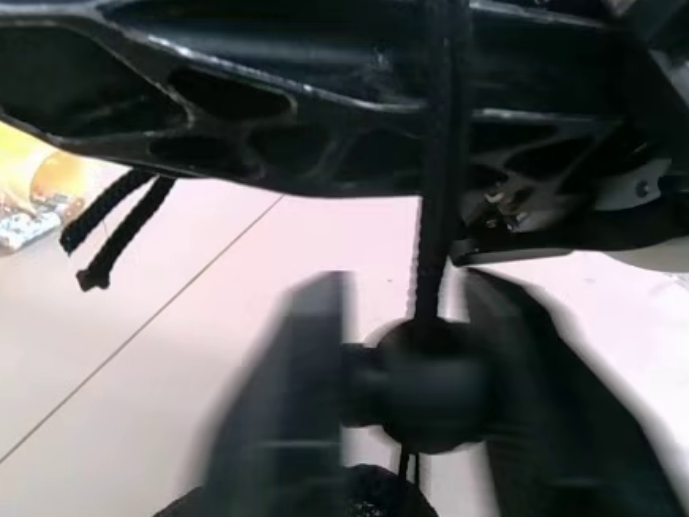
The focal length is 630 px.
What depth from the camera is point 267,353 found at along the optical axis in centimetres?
8.2

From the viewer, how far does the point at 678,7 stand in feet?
0.229

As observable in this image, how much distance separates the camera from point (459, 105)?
0.215ft

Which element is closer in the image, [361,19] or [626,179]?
[361,19]

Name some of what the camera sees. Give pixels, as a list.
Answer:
- small round black cord stopper (419,384)

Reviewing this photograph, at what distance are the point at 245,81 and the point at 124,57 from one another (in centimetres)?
1.2

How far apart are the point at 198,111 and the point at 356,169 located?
20 mm

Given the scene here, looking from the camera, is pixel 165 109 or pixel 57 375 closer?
pixel 165 109

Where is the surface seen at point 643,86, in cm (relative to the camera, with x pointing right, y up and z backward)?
(3.7, 2.2, -7.7)

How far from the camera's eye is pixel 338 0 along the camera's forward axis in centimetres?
6.2

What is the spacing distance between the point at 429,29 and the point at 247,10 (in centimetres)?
1.9

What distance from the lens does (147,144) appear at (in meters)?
0.071

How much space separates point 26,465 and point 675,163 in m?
0.278

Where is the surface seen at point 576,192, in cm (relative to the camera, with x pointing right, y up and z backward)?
(3.6, 1.1, -9.7)

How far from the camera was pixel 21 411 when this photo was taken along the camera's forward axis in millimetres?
286

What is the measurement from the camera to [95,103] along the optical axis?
0.066 m

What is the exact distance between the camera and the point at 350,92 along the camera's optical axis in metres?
0.065

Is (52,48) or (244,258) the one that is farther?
(244,258)
